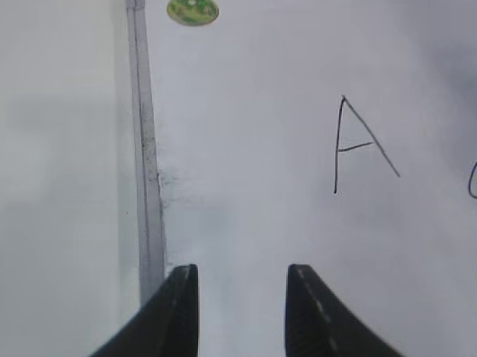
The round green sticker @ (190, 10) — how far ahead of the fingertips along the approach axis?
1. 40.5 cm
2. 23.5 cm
1
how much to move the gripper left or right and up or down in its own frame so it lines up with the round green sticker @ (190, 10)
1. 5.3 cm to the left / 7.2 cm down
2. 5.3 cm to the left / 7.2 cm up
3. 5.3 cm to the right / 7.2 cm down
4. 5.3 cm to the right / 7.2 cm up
2
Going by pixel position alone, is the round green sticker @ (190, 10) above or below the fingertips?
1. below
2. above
2
